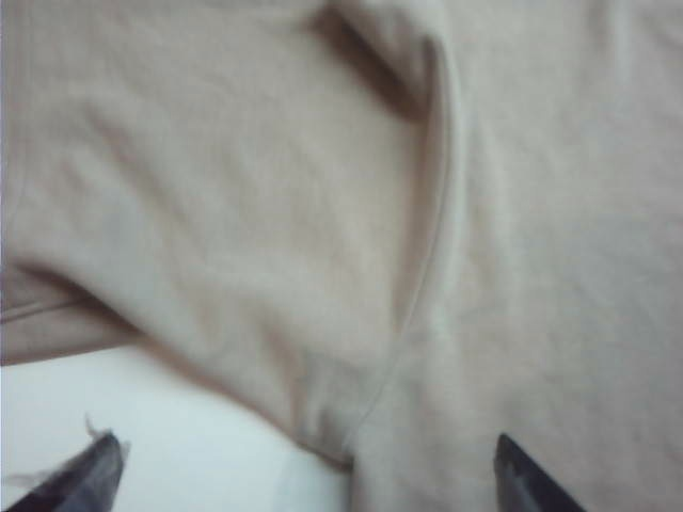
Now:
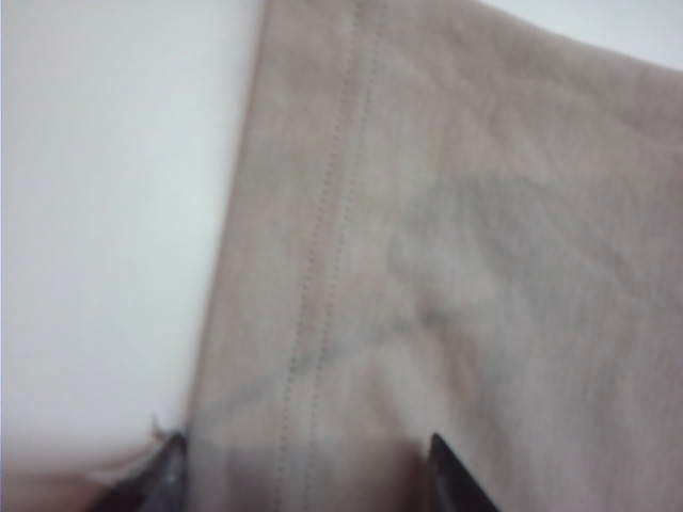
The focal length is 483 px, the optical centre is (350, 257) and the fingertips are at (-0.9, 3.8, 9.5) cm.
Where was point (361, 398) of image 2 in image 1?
[56, 172]
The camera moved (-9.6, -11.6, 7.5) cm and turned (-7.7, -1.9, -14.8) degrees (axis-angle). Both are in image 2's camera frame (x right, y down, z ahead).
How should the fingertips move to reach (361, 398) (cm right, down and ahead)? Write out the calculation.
Match in image 1: (56, 172)
Lens distortion: small
With the camera's turn undone = (56, 172) rotated by (7.7, 1.9, 14.8) degrees = (106, 33)
Parallax in y = 33 - 398 = -365 px
Pixels from centre = 33 - 257 = -224 px
Depth = (focal length · move down - pixels from centre · move ahead) / parallax = (483 · (-11.6) - (-224) · 7.5) / (-365) = (-5602.8 - (-1680)) / (-365) = -3922.8 / (-365) = 10.7 cm
Right of the camera = (x - centre x) · depth / focal length = (361 - 350) · 10.7 / 483 = 0.2 cm
Down from the camera = (y - centre y) · depth / focal length = (398 - 257) · 10.7 / 483 = 3.1 cm
From the fingertips = (right, down, depth) - fingertips = (0.2, 3.1, 10.7) - (-0.9, 3.8, 9.5) = (1.1, -0.7, 1.2) cm
Is that point where the fingertips would close? maybe
